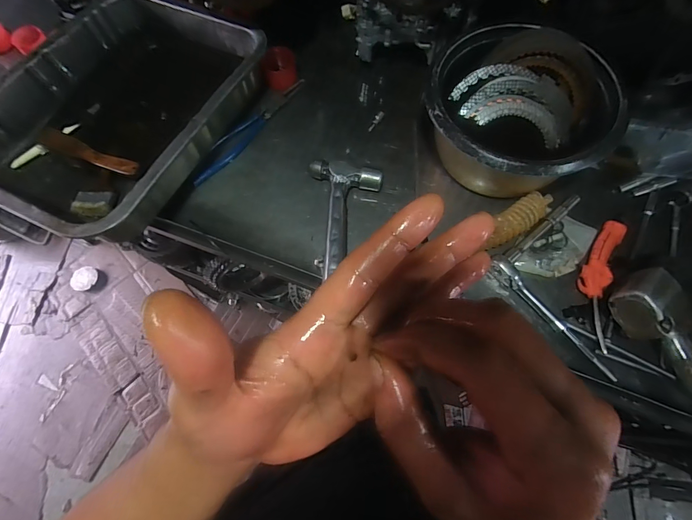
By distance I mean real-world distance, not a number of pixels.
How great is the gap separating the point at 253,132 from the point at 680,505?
65.62 inches

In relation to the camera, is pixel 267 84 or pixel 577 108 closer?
pixel 577 108

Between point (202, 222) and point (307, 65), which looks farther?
point (307, 65)

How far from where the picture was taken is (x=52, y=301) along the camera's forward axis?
59.07 inches

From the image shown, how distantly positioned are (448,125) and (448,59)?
0.480 ft

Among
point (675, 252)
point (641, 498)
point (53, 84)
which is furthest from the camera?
point (641, 498)

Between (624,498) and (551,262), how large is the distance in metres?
1.093

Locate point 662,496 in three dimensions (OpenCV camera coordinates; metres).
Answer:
(1.029, 0.769, 1.115)

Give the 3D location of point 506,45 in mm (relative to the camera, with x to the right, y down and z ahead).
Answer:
(274, -366, 596)

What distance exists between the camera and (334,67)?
753 mm

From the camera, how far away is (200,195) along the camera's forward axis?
25.56 inches

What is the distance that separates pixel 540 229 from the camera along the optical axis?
0.587 meters

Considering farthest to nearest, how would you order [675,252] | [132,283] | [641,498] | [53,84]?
1. [132,283]
2. [641,498]
3. [53,84]
4. [675,252]

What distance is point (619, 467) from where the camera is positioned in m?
1.082

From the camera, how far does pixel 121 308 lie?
1.464m

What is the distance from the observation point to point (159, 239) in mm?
941

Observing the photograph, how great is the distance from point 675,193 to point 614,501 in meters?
1.074

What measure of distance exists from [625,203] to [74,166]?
99.4 centimetres

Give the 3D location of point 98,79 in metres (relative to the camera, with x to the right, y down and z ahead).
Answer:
(-0.563, -0.411, 0.835)

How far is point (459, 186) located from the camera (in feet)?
2.140

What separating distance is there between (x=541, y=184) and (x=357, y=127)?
0.353 meters

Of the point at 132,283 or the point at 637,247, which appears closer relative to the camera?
the point at 637,247

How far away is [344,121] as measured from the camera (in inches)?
27.63
